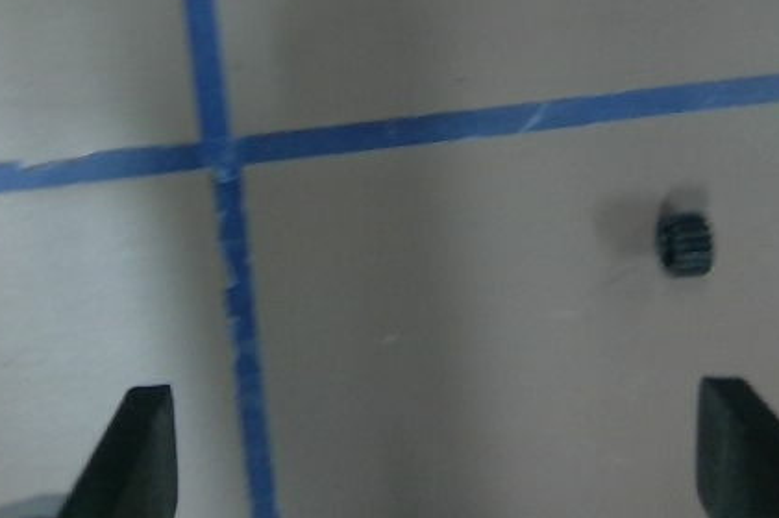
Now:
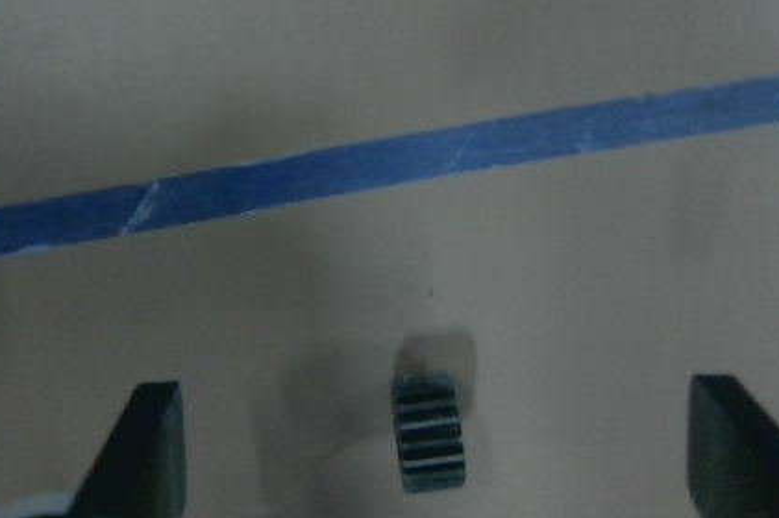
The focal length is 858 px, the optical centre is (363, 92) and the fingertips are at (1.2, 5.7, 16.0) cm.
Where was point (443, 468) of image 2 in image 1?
[698, 261]
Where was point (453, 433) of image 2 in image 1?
[706, 239]
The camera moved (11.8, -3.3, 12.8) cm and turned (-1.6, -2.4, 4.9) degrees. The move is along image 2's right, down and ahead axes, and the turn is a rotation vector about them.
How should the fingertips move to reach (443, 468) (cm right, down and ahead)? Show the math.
In image 1: (698, 261)
Lens distortion: small
Without the rotation = (698, 261) rotated by (1.6, 2.4, -4.9) degrees = (751, 208)
Parallax in x = 751 - 443 = 308 px
Pixels from centre = 751 - 363 = 388 px
Depth = (focal length * move right - pixels from centre * move ahead) / parallax = (858 * 11.8 - 388 * 12.8) / 308 = (10124.4 - 4966.4) / 308 = 5158 / 308 = 16.7 cm
Right of the camera = (x - centre x) * depth / focal length = (443 - 363) * 16.7 / 858 = 1.6 cm
Down from the camera = (y - centre y) * depth / focal length = (468 - 92) * 16.7 / 858 = 7.3 cm
From the fingertips = (right, down, depth) - fingertips = (1.6, 7.3, 16.7) - (1.2, 5.7, 16.0) = (0.4, 1.6, 0.7) cm
Between the fingers? maybe
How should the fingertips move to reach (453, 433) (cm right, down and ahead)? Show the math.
In image 1: (706, 239)
Lens distortion: small
Without the rotation = (706, 239) rotated by (1.6, 2.4, -4.9) degrees = (757, 185)
Parallax in x = 757 - 453 = 304 px
Pixels from centre = 757 - 363 = 394 px
Depth = (focal length * move right - pixels from centre * move ahead) / parallax = (858 * 11.8 - 394 * 12.8) / 304 = (10124.4 - 5043.2) / 304 = 5081.2 / 304 = 16.7 cm
Right of the camera = (x - centre x) * depth / focal length = (453 - 363) * 16.7 / 858 = 1.8 cm
Down from the camera = (y - centre y) * depth / focal length = (433 - 92) * 16.7 / 858 = 6.6 cm
From the fingertips = (right, down, depth) - fingertips = (1.8, 6.6, 16.7) - (1.2, 5.7, 16.0) = (0.6, 0.9, 0.7) cm
Between the fingers? yes
